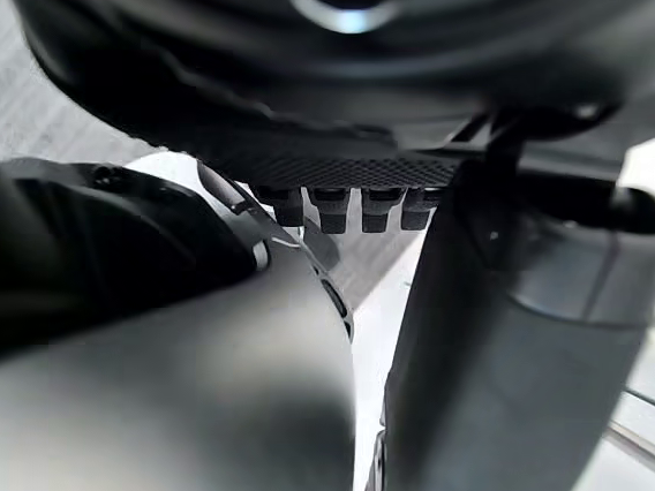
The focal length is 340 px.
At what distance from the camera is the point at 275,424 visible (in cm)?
7.4

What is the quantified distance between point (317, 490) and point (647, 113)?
0.297ft

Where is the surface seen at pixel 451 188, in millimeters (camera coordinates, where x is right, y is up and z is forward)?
(22, 10, 60)

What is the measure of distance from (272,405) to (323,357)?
19 mm

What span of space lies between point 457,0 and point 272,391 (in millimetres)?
77

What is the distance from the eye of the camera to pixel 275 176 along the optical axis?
0.080 metres

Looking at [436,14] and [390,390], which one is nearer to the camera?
[436,14]

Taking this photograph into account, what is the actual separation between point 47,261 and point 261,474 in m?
0.057

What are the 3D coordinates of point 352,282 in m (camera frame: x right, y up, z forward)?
(0.056, -0.085, 0.763)

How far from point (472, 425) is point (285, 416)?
0.135ft

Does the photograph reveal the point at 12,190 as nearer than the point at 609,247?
No

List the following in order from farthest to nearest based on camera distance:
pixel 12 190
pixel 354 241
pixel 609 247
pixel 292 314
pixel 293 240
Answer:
1. pixel 354 241
2. pixel 293 240
3. pixel 292 314
4. pixel 12 190
5. pixel 609 247

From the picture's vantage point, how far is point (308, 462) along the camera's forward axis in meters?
0.074

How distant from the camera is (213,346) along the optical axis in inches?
3.04

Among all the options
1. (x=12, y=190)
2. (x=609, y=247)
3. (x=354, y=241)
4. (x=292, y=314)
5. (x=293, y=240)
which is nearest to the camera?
(x=609, y=247)

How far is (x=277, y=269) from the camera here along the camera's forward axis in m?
0.114

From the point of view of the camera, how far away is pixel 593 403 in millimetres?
45

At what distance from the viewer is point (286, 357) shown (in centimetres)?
8.4

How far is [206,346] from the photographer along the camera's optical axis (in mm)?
76

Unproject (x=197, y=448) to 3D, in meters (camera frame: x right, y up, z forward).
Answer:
(-0.024, -0.037, 0.063)

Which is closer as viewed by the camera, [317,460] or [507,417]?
[507,417]

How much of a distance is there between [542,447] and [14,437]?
0.255 ft

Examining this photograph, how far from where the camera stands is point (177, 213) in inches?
3.86
